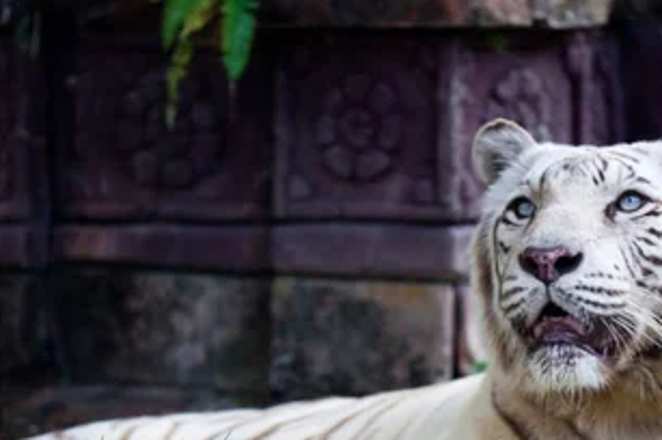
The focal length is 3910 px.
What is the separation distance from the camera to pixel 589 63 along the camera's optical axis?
1313 cm

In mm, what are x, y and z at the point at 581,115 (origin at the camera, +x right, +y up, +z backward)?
(836, 350, -13097)

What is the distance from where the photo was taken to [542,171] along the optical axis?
369 inches

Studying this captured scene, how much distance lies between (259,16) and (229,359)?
1332 millimetres

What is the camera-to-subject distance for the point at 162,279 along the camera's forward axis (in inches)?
531

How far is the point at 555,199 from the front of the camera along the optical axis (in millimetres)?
9207

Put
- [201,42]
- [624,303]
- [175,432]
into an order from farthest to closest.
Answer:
1. [201,42]
2. [175,432]
3. [624,303]

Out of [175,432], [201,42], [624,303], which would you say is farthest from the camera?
[201,42]

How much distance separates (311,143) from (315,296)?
51 cm

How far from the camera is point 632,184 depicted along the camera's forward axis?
9.22 m

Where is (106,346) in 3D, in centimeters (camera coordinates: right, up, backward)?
(-78, -44, -1366)

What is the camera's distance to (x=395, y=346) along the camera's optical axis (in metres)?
12.7

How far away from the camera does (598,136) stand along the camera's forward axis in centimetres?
1331

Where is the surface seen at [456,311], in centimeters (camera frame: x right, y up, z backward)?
(40, -29, -1258)

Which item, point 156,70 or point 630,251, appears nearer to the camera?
point 630,251

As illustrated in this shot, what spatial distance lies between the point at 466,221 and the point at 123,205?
4.68 feet

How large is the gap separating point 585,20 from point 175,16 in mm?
1349

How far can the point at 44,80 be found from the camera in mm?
13611

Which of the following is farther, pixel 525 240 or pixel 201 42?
pixel 201 42

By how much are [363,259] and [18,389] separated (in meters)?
1.61

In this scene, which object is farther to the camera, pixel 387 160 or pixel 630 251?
pixel 387 160

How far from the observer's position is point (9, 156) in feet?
44.4

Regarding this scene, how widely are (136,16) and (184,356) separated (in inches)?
47.1
